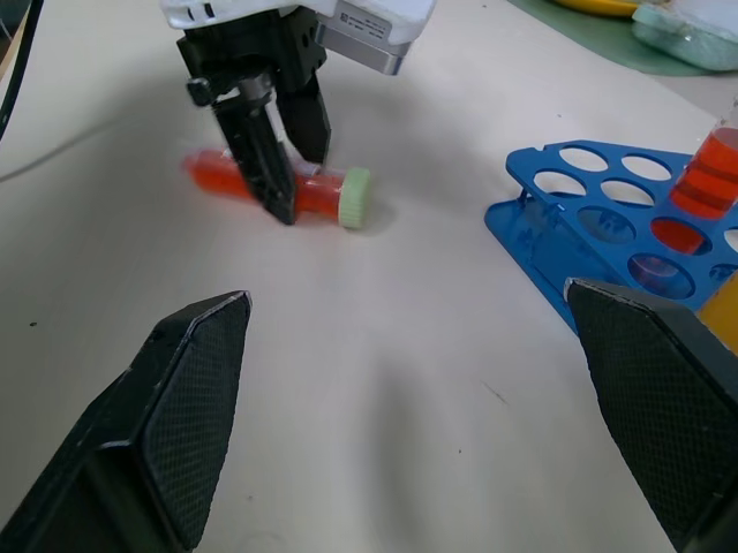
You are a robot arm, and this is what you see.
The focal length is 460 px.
The spot at pixel x=223, y=391 is how far from the camera (centimetres)? Digits only.
8.2
Where along the depth axis is the spot at pixel x=245, y=294, counting from the camera (centimetres)? Digits only.
9.9
I need to know if the spot at pixel x=646, y=211 is closer than 10 centimeters to the camera.
no
distance from camera to the spot at pixel x=217, y=471 (centimetres)? Digits only.
7.8
Tell me which of the spot at pixel x=647, y=464 and the spot at pixel x=536, y=237 is more distant from the lens.
spot at pixel x=536, y=237
How far from the camera would you say the spot at pixel x=386, y=67 is (centimetres)? Digits only.
20.7
Using depth, how far is the spot at pixel x=647, y=464 from the spot at pixel x=536, y=237 (centimetres)? Digits only.
17.8
Taking depth into account, what's the distance between the spot at pixel x=386, y=67 and the spot at pixel x=223, y=391 (centimetres)? Digits only.
17.5
